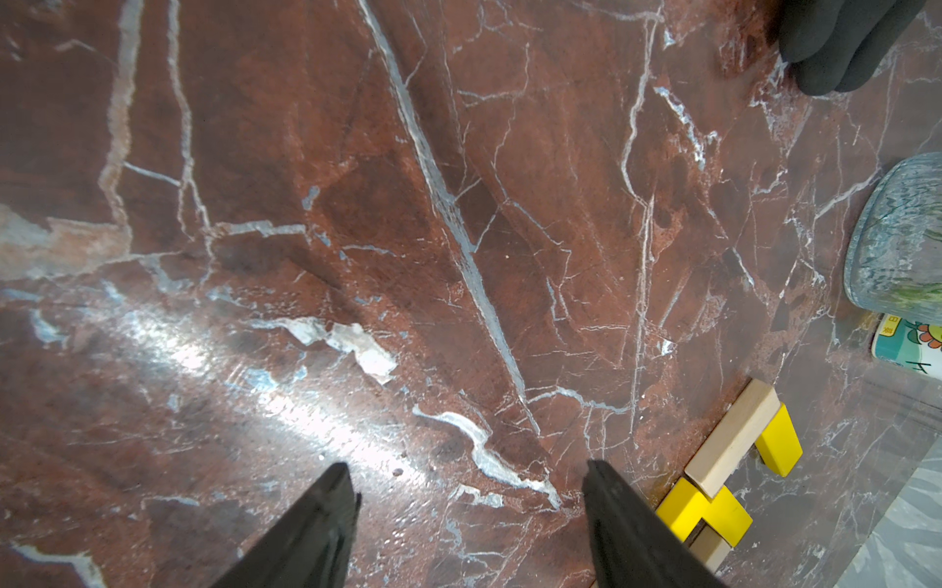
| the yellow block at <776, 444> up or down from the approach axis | down |
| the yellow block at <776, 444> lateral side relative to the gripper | right |
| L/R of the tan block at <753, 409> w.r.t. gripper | right |
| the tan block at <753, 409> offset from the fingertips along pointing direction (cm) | 12.3 |
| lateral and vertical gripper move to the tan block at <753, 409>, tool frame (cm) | right by 21.6, down by 9.9 |
